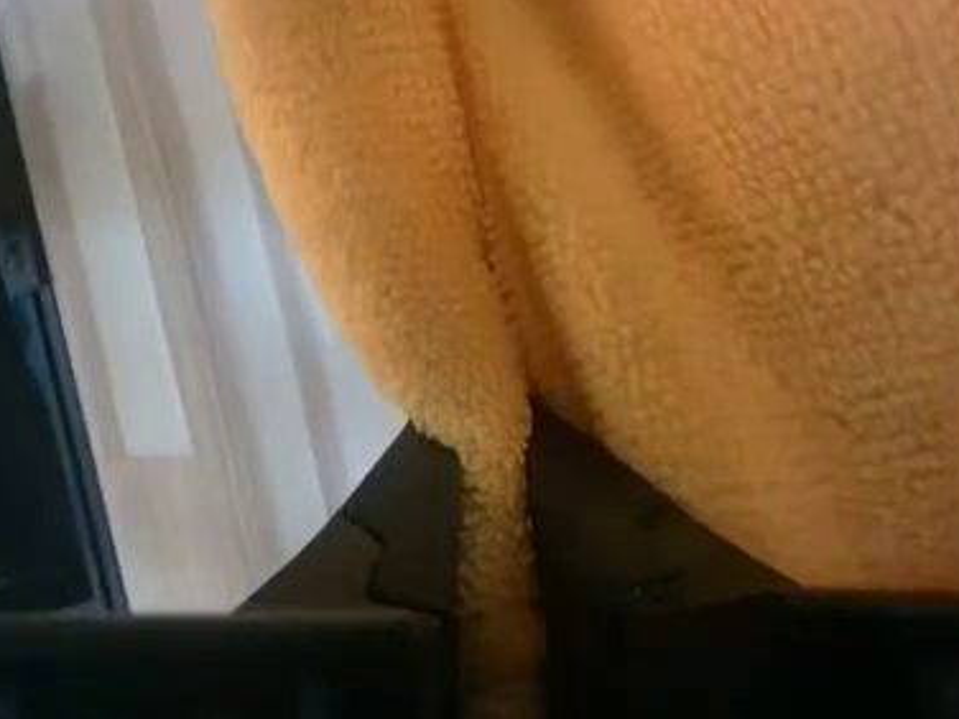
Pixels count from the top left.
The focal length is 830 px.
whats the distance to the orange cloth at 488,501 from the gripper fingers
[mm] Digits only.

20

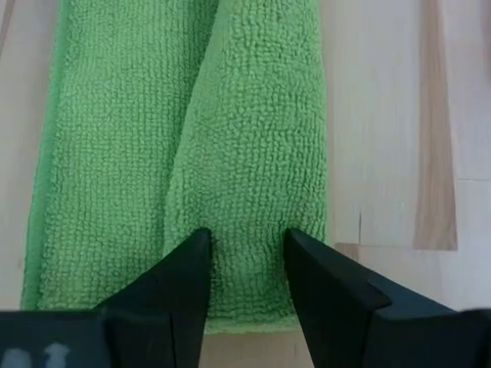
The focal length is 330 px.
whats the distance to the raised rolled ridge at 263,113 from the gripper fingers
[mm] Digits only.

44

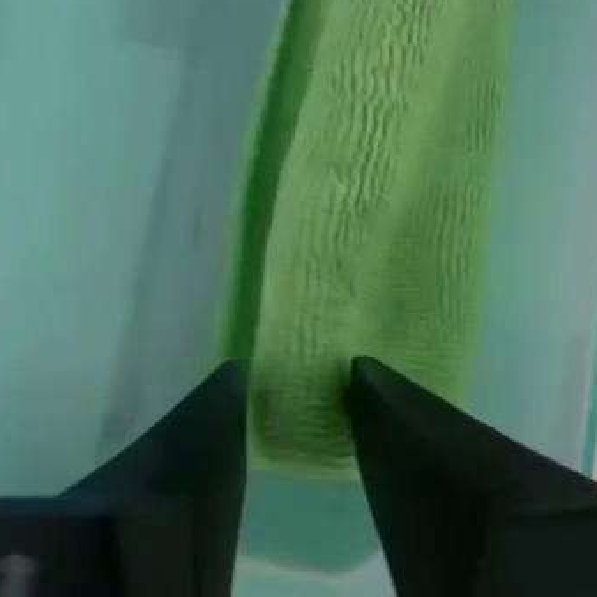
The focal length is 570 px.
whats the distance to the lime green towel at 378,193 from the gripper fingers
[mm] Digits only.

42

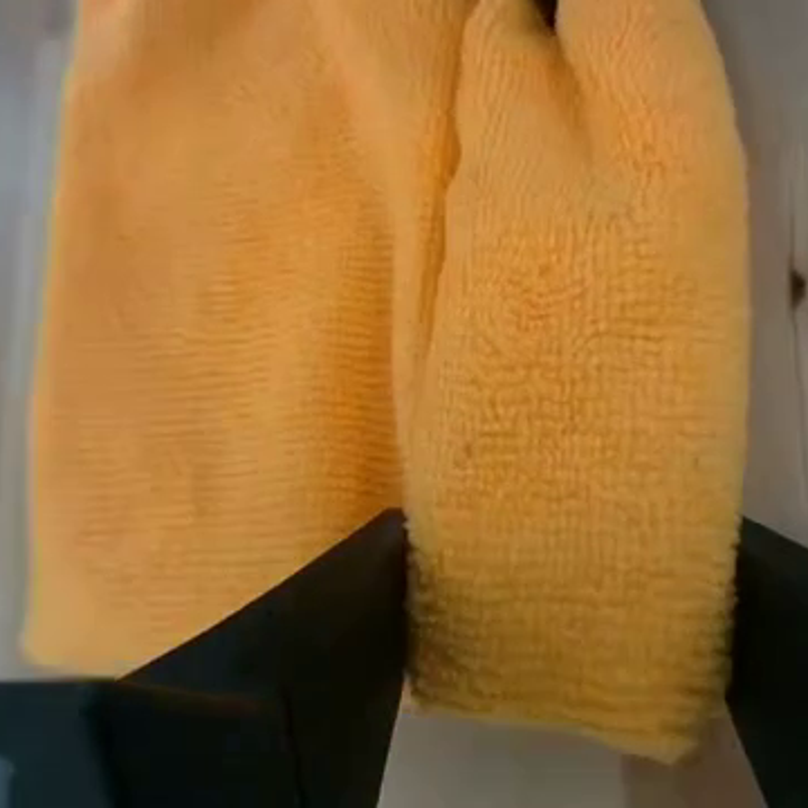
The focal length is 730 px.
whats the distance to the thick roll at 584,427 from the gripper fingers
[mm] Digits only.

25

